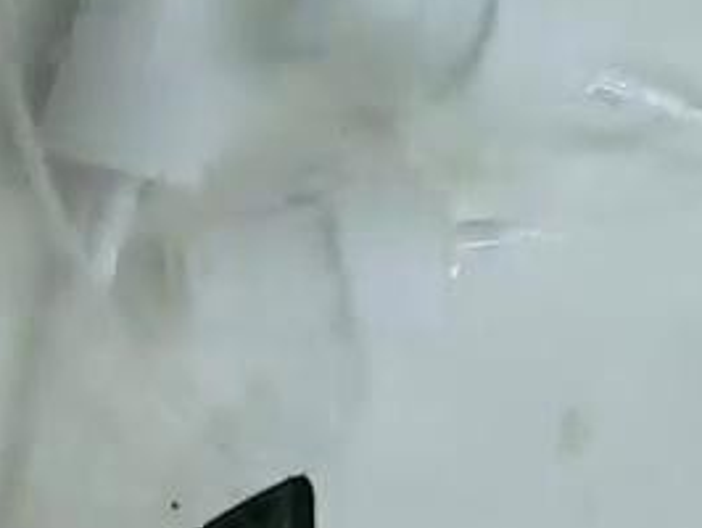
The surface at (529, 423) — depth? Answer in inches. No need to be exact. 8 inches.
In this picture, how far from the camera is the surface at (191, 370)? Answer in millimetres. 196 millimetres.
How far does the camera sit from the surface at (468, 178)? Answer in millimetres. 201 millimetres.
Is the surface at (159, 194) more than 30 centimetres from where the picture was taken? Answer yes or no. No.
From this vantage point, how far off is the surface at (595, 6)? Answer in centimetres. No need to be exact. 20 centimetres.
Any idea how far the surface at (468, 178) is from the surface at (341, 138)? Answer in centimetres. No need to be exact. 2 centimetres.
